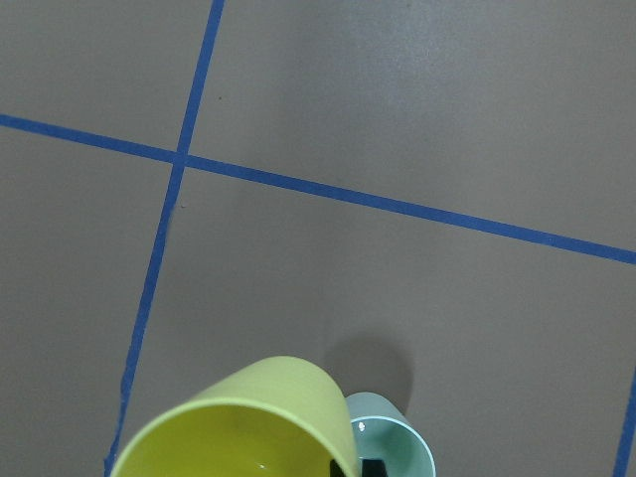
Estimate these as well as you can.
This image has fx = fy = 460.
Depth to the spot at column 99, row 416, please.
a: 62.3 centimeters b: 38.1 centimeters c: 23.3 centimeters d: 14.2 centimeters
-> b: 38.1 centimeters
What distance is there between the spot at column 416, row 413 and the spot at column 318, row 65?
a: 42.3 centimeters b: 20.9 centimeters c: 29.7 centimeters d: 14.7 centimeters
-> c: 29.7 centimeters
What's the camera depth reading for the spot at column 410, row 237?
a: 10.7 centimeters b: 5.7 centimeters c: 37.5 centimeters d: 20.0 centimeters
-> c: 37.5 centimeters
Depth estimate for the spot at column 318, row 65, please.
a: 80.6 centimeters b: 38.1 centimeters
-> b: 38.1 centimeters
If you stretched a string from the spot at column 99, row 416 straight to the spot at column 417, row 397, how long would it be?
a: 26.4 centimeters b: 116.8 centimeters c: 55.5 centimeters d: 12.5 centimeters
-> a: 26.4 centimeters
